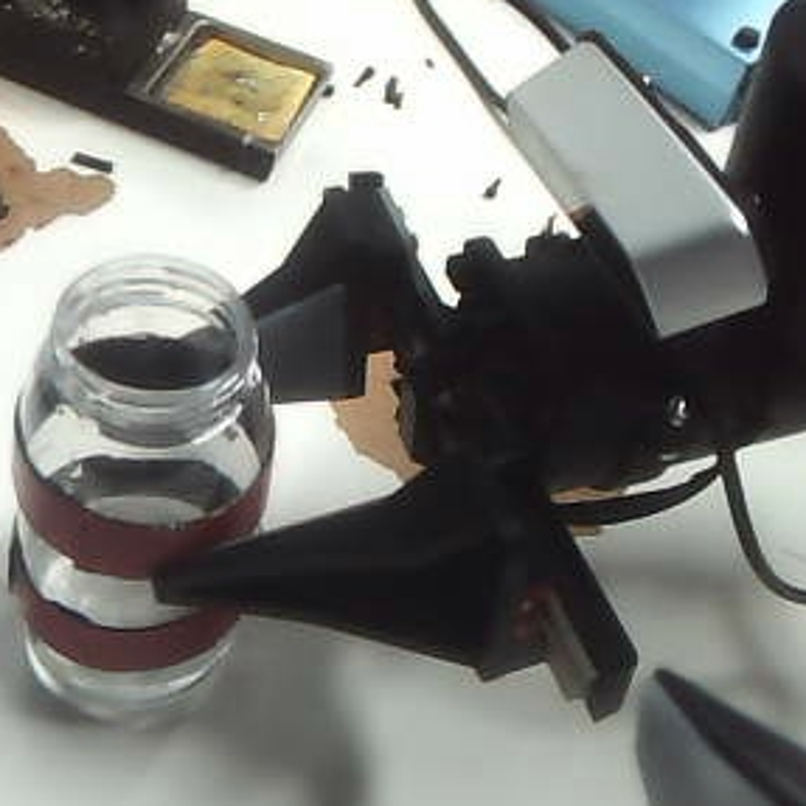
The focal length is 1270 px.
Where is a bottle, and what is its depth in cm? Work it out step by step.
Position in the image: (147, 425)
Edges: (16, 481), (265, 496)
Size in the image = sqrt((265 - 16)^2 + (496 - 481)^2) = 249 px
Physical size: about 5.7 cm
Depth = focal length * physical size / size in the image = 1270 * 5.7 / 249 = 29.1 cm
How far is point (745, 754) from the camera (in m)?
0.09
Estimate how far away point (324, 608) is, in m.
0.28
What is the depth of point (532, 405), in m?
0.29
